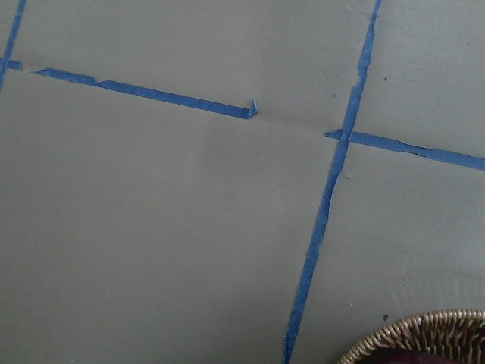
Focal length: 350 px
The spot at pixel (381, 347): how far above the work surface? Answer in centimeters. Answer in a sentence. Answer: It's 3.7 centimeters up.
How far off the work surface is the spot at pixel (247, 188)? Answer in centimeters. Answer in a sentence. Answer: Its height is 0.0 centimeters.
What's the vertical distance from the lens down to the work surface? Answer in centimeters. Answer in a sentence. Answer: It's 32.7 centimeters up.
